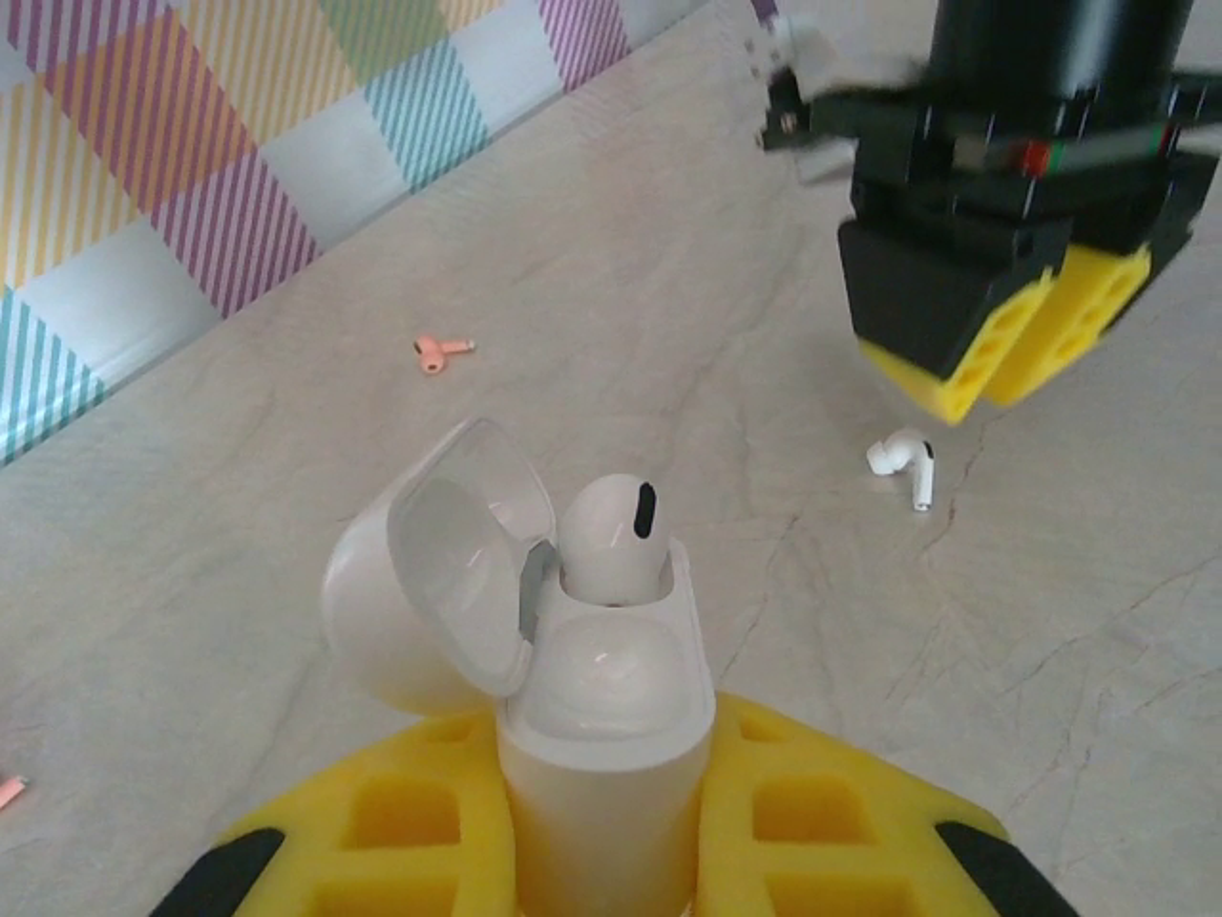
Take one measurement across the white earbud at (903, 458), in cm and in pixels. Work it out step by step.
True size ~ 2.4 cm
Edge pixels: (884, 440), (933, 485)
Size in pixels = sqrt((933 - 884)**2 + (485 - 440)**2) = 67 px
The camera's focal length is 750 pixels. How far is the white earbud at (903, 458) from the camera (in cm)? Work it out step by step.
Depth = focal length * true size / size in pixels = 750 * 2.4 / 67 = 26.9 cm
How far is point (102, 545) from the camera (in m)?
0.385
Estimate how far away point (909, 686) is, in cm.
22.7
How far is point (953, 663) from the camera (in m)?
0.228
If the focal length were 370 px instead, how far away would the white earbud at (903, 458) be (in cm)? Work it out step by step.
Depth = focal length * true size / size in pixels = 370 * 2.4 / 67 = 13.3 cm
